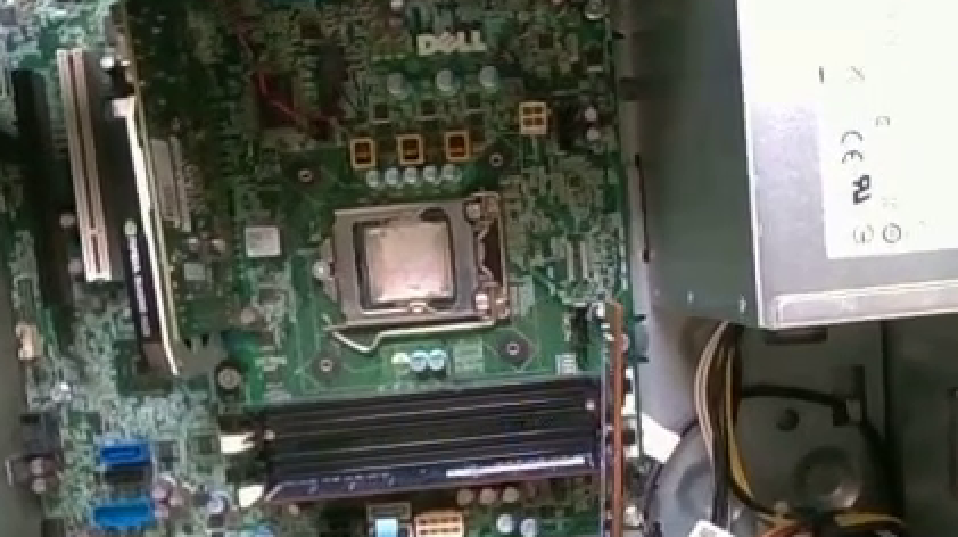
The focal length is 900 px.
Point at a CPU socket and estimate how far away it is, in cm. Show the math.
Location: (417, 265)
Opposite edges: (319, 276), (503, 257)
Apparent size = √((503 − 319)² + (276 − 257)²) = 185 px
Actual size ≈ 7.3 cm
Distance = focal length × actual size / apparent size = 900 × 7.3 / 185 = 35.5 cm
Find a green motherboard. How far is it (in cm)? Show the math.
Location: (397, 142)
Opposite edges: (5, 252), (623, 193)
Apparent size = √((623 − 5)² + (252 − 193)²) = 621 px
Actual size ≈ 24.4 cm
Distance = focal length × actual size / apparent size = 900 × 24.4 / 621 = 35.4 cm
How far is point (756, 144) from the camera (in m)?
0.219
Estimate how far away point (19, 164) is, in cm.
34.3
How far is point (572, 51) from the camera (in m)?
0.353
